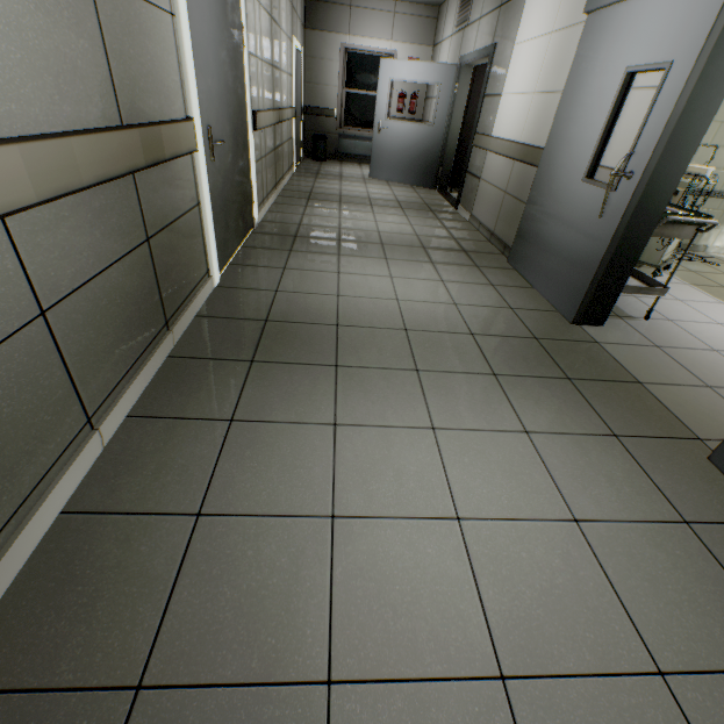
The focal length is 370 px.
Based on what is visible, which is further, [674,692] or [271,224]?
[271,224]

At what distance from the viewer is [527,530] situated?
1479 mm

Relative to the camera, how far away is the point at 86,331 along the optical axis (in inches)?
57.9

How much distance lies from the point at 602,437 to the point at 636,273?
2313 mm

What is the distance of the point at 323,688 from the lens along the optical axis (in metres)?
1.02

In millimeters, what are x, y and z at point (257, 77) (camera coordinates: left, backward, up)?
(1155, -4094, 3151)

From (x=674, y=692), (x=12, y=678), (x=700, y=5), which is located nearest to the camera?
(x=12, y=678)

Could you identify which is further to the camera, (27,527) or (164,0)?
(164,0)

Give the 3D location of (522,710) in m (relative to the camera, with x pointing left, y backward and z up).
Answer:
(-0.44, -1.03, -0.96)

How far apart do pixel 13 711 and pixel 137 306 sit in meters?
1.48

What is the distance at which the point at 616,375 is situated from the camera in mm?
2486

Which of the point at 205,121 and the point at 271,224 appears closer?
the point at 205,121

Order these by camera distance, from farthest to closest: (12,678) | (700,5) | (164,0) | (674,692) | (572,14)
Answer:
(572,14) → (700,5) → (164,0) → (674,692) → (12,678)

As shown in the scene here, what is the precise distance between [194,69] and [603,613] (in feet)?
11.3

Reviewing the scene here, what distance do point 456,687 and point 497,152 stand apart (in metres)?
5.32

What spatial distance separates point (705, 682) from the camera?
112 cm

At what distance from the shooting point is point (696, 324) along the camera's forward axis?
333cm

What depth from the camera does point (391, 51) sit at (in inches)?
344

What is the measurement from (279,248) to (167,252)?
1.84 m

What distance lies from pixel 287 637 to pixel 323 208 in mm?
5352

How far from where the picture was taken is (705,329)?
326 centimetres

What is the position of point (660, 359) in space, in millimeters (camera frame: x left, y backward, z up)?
(-2204, -2731, 18)

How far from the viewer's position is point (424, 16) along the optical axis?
332 inches
